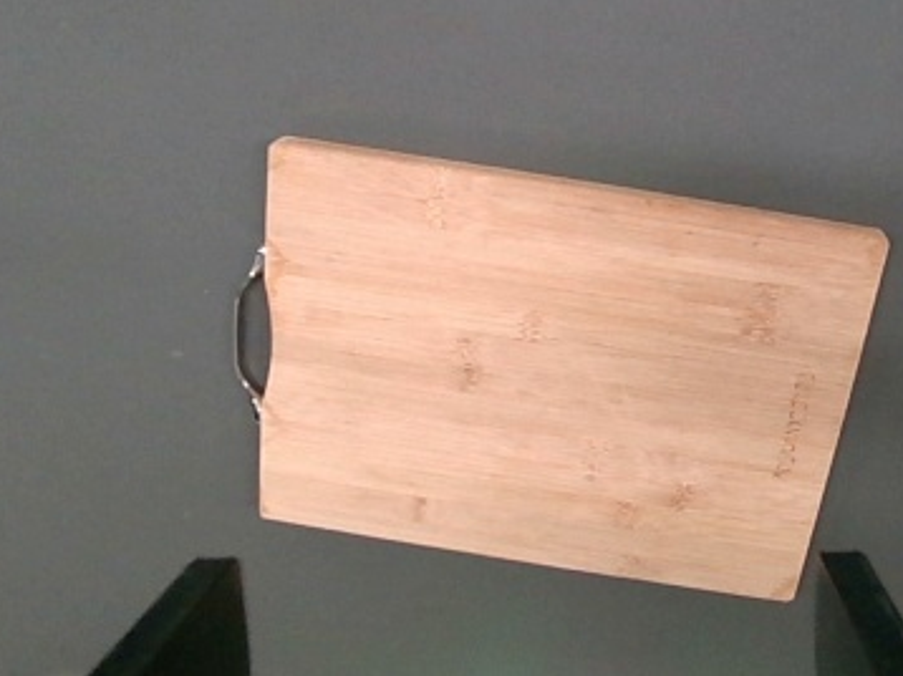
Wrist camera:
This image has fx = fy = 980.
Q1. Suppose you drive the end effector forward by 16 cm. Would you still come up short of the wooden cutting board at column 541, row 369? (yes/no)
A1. Yes.

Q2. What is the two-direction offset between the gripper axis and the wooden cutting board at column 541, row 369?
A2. Left 2.1 cm, then down 3.9 cm.

